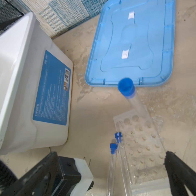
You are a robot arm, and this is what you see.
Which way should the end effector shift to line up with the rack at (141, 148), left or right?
right
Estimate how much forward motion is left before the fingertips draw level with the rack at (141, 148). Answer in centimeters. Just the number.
10.1
